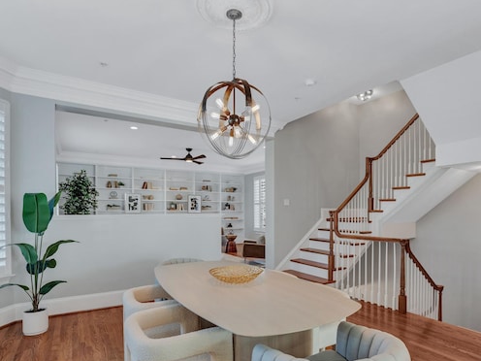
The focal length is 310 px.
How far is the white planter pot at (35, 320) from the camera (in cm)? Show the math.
Opposite edges: (39, 308), (39, 335)
Real size ≈ 26.8 cm
Size in the image = 335 − 308 = 27 px
Distance from the camera = focal length × real size / size in the image = 310 × 26.8 / 27 = 307.7 cm
